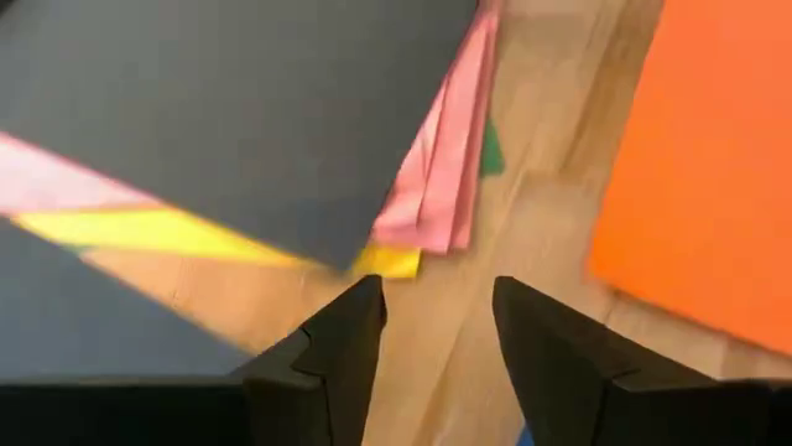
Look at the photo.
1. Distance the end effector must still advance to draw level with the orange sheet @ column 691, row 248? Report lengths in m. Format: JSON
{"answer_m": 0.049}
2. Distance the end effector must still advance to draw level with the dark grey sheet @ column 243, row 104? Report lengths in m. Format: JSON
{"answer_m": 0.118}
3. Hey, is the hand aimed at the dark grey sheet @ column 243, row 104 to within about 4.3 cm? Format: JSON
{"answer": false}
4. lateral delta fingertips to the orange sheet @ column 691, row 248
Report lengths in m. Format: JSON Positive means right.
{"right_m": 0.105}
